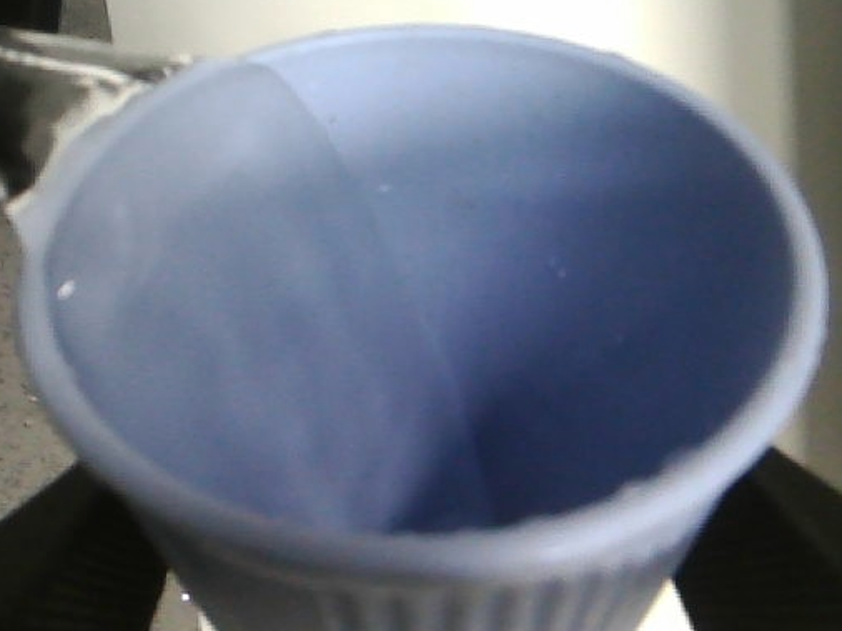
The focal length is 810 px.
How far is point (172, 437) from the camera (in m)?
0.105
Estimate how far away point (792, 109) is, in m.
0.299
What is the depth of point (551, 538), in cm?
6.9
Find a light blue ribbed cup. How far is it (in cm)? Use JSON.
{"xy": [450, 433], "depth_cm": 16.6}
